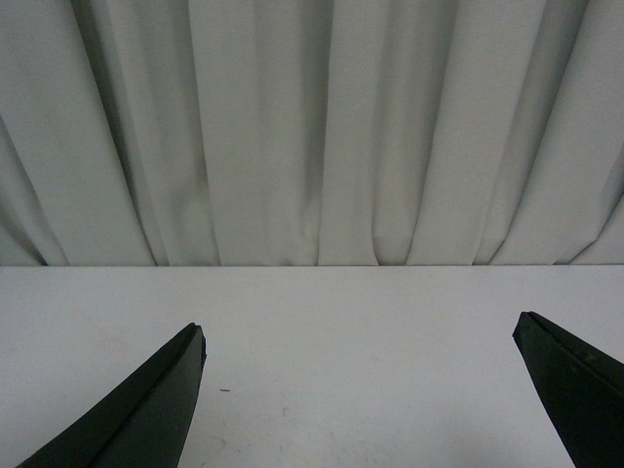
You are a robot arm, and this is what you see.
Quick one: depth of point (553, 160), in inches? ~17.4 in
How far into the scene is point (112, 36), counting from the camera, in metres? ~0.394 m
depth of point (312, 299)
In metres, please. ~0.511 m
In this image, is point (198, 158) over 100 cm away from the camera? no
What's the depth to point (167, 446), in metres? ~0.085 m
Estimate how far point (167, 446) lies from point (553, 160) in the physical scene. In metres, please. ~0.492 m
